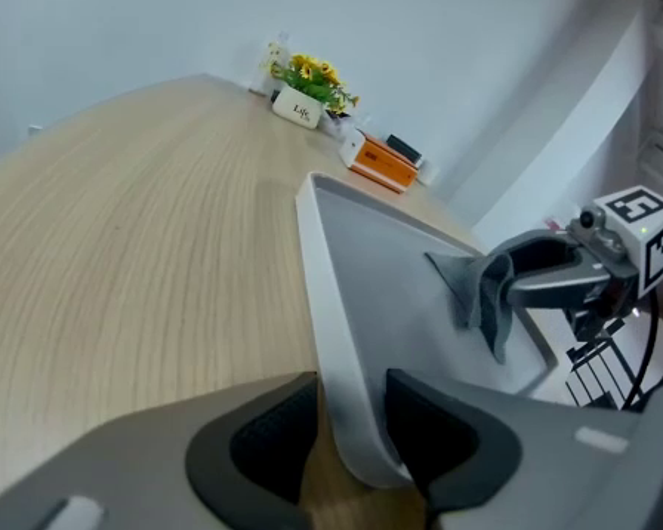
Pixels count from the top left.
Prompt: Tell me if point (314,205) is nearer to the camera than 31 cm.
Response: yes

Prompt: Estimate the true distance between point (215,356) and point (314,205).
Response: Point (314,205) lies at a distance from point (215,356) of about 12.8 cm.

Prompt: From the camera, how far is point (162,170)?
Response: Point (162,170) is at a depth of 16.1 cm.

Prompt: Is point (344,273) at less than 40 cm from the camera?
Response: yes

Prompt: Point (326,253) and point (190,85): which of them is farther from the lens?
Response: Between point (326,253) and point (190,85), the object deeper in the scene is point (190,85).

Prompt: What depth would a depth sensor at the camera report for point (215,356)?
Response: The depth of point (215,356) is 9.3 cm.

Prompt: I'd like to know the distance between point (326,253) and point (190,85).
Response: In the real scene, point (326,253) and point (190,85) are separated by 57.9 cm, point to point.

